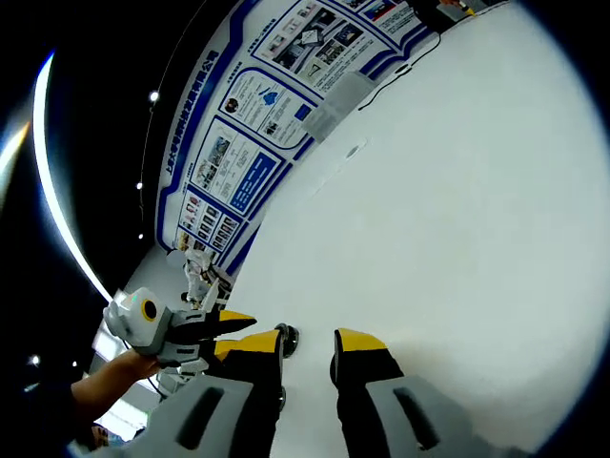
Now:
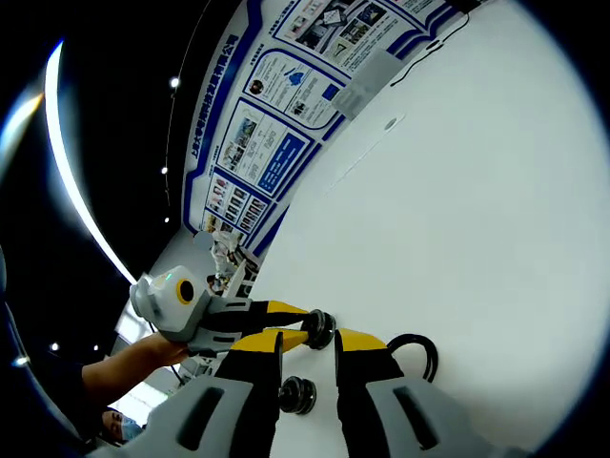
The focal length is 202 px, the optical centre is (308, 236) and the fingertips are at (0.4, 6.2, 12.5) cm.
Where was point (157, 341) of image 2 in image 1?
[132, 356]
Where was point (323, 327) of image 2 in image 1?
[287, 338]
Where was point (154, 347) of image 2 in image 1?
[131, 362]
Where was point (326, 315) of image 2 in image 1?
[290, 327]
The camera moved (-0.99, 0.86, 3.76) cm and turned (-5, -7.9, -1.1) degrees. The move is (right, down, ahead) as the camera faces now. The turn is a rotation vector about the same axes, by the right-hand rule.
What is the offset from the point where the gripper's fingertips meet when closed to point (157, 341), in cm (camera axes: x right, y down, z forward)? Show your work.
Same point in image 1: (132, 356)
Lens distortion: too large to triangulate
Estimated depth ≈ 18.7 cm
Right of the camera ≈ -20.4 cm
Down from the camera ≈ 14.2 cm
From the fingertips = (right, down, depth) - fingertips = (-20.4, 14.2, 18.7) - (0.4, 6.2, 12.5) = (-20.8, 8.0, 6.2) cm
Would closing now pinch that exact spot? no
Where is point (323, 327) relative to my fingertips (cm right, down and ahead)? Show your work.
Same point in image 1: (287, 338)
Lens distortion: too large to triangulate
Estimated depth ≈ 18.5 cm
Right of the camera ≈ 1.4 cm
Down from the camera ≈ 9.0 cm
From the fingertips = (right, down, depth) - fingertips = (1.4, 9.0, 18.5) - (0.4, 6.2, 12.5) = (1.0, 2.8, 6.0) cm
Would closing now pinch that exact spot? no
